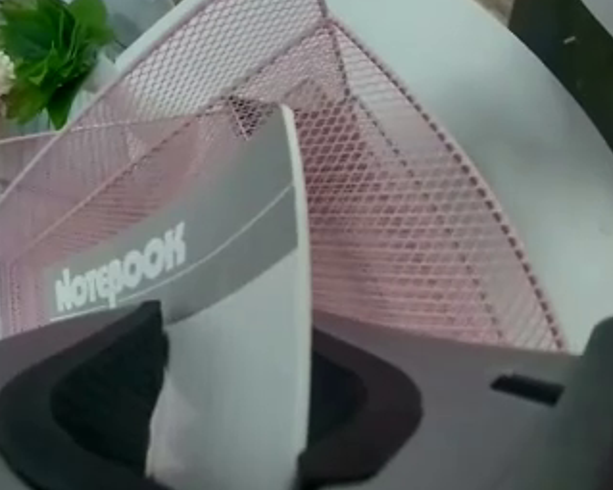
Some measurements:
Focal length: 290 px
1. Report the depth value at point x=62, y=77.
About 0.179 m.
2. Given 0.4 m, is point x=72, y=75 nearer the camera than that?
Yes
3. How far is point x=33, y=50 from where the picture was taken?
The camera is 0.163 m from point x=33, y=50.
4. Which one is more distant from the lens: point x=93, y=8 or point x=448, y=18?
Point x=448, y=18 is further away.
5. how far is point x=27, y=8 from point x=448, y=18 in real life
Close to 0.525 m.
